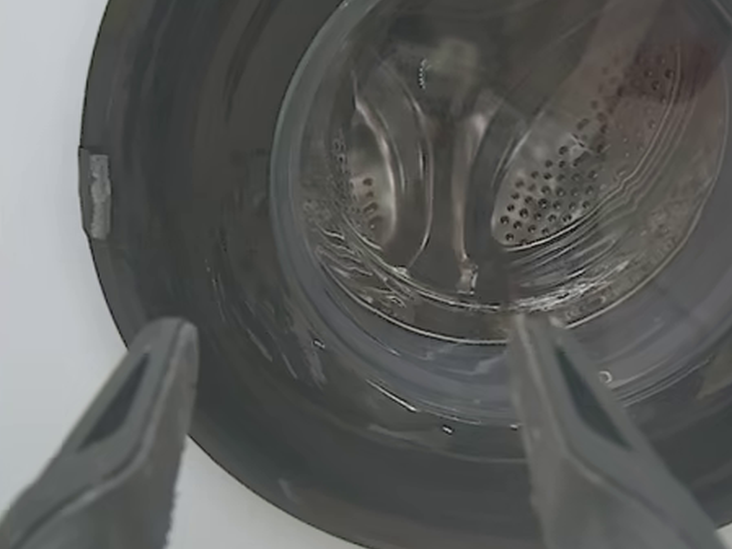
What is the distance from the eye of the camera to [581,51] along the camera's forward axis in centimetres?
47.0

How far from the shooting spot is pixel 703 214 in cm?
51.6

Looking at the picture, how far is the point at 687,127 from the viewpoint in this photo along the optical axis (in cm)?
49.0

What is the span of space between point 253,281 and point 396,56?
15.6 cm

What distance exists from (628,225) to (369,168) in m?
0.176

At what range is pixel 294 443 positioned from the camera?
50.9cm

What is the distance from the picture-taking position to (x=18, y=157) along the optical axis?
45.9 cm

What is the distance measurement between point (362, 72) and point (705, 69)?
0.643ft

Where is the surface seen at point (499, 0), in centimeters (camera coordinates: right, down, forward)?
(7.4, -15.2, 45.3)

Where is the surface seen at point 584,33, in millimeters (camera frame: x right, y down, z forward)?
(124, -137, 462)

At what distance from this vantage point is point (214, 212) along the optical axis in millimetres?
457

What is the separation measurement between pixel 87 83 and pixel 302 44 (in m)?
0.114

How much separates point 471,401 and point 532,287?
0.088 m

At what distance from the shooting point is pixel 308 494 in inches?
20.49

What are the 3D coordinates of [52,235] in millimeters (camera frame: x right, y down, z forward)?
(-185, -23, 479)

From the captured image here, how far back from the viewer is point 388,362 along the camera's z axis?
53.6 centimetres

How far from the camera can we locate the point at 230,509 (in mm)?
570

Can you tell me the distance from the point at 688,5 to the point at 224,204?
27.6cm
